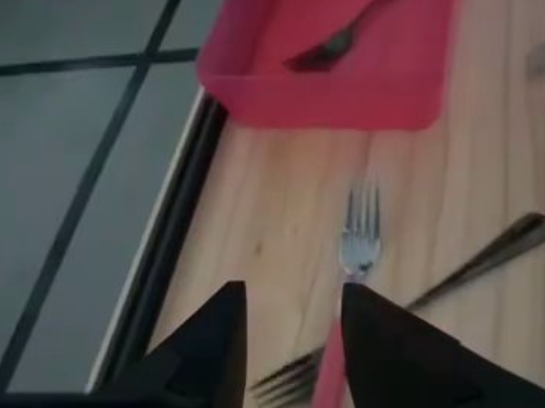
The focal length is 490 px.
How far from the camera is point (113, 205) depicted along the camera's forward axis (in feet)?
5.269

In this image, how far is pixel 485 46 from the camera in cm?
38.2

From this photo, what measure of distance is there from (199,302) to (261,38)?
9.99 inches

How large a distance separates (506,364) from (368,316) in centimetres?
22.2

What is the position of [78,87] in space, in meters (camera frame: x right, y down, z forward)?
(-0.797, -0.478, 2.010)

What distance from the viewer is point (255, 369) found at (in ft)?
1.026

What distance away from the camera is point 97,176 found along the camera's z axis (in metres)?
1.700

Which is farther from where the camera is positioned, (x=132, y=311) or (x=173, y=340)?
(x=132, y=311)

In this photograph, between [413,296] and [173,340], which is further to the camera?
[413,296]

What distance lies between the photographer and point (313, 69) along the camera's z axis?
42.8cm

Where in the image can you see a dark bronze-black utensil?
(418, 305)

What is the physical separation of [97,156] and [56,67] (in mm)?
651

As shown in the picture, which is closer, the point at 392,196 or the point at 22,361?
the point at 392,196

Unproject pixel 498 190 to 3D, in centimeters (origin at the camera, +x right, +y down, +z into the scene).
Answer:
(14.6, -0.9, 32.0)

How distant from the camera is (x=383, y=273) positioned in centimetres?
31.8

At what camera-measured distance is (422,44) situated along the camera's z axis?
40.4 cm

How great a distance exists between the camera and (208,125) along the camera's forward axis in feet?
1.384

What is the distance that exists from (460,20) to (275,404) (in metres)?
0.327
